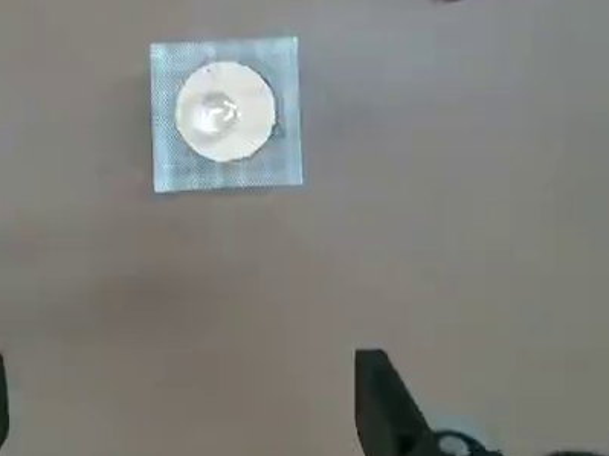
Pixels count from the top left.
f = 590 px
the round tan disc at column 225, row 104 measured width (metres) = 0.083
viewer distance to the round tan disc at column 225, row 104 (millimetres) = 495
